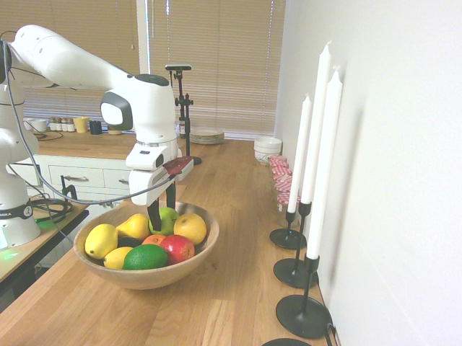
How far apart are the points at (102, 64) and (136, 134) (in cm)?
24.8
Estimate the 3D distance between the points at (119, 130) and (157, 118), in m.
0.109
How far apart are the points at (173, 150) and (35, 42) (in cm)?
41.7
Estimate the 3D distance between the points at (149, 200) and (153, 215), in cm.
6.7
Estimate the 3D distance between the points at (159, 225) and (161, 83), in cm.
32.0
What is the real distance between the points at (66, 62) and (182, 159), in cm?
34.9
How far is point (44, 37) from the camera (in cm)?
65.9
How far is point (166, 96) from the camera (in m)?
0.559
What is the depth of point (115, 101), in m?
0.572
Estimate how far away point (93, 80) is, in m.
0.711
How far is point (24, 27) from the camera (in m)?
0.677
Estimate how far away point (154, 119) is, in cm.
56.1
